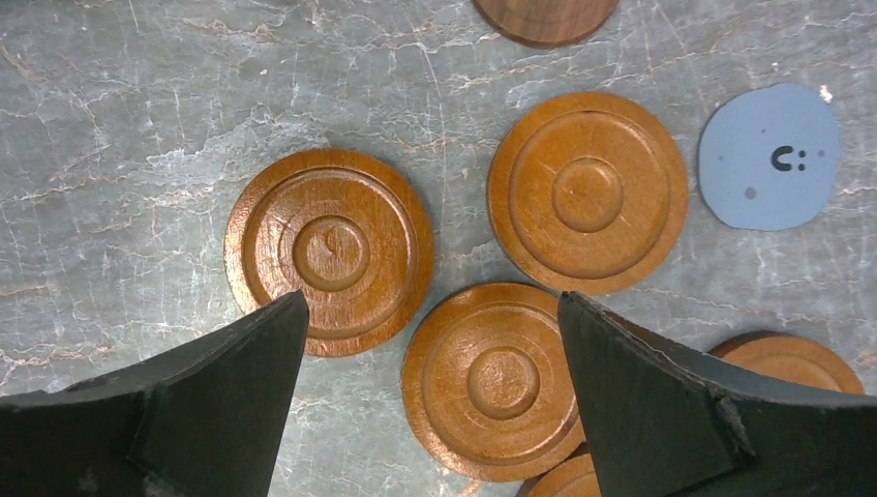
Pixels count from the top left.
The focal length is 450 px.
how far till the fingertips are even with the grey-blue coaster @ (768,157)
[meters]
Around 0.119 m.

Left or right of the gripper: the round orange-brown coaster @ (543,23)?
Right.

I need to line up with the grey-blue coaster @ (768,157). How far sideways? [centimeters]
Right: 19.2 cm.

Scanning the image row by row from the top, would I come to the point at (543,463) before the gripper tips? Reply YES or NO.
NO.

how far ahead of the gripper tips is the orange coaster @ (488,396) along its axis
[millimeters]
Around 11 mm.

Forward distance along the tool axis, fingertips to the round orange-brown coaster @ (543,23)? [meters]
Around 0.164 m.

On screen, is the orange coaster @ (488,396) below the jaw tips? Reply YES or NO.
YES.

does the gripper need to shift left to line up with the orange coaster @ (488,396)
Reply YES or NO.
NO.

